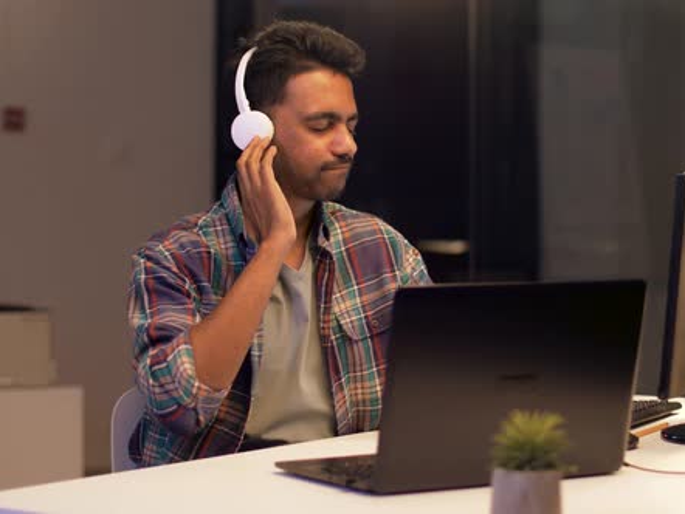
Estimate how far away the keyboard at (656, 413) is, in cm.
243.0
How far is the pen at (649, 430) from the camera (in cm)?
231.1
